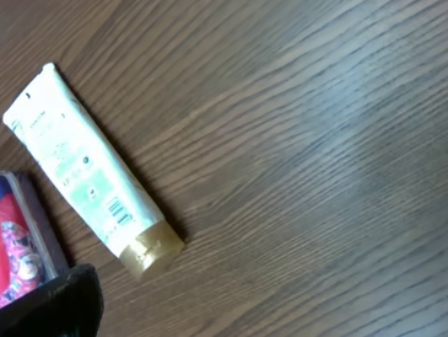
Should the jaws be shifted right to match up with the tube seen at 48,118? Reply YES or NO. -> NO
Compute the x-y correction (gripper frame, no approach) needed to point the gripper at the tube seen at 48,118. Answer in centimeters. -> 21 to the left / 6 down
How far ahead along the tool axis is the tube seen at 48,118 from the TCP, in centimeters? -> 26
